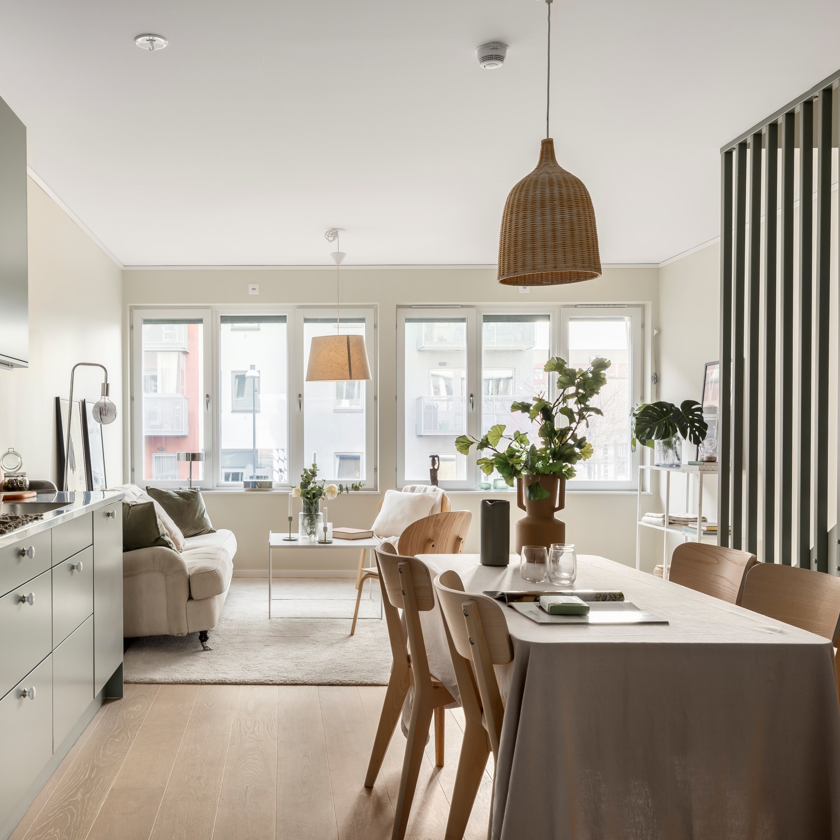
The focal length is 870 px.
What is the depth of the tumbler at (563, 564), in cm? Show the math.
Endpoints: (562, 543), (562, 584)
Actual size ≈ 11.7 cm
Size in pixels = 584 − 543 = 41 px
Depth = focal length × actual size ÷ size in pixels = 870 × 11.7 ÷ 41 = 248.3 cm
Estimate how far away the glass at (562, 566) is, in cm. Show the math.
Endpoints: (561, 543), (561, 584)
Actual size ≈ 11.7 cm
Size in pixels = 584 − 543 = 41 px
Depth = focal length × actual size ÷ size in pixels = 870 × 11.7 ÷ 41 = 248.3 cm
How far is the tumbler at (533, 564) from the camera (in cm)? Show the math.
Endpoints: (534, 545), (534, 583)
Actual size ≈ 11.1 cm
Size in pixels = 583 − 545 = 38 px
Depth = focal length × actual size ÷ size in pixels = 870 × 11.1 ÷ 38 = 254.1 cm
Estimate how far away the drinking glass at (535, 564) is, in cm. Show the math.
Endpoints: (533, 545), (533, 582)
Actual size ≈ 11.1 cm
Size in pixels = 582 − 545 = 37 px
Depth = focal length × actual size ÷ size in pixels = 870 × 11.1 ÷ 37 = 261.0 cm
